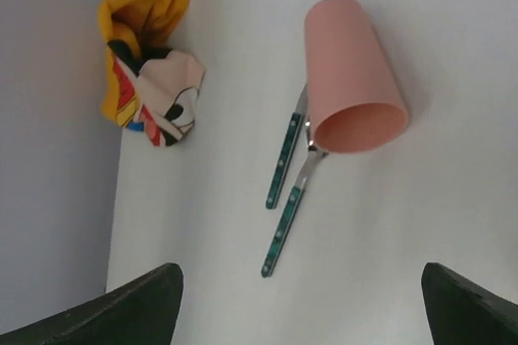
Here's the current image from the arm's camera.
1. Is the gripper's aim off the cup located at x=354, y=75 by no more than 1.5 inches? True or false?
false
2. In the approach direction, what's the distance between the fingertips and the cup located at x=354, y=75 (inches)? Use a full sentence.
Depth-wise, along the approach, the cup located at x=354, y=75 lies in front of the fingers by 8.4 inches.
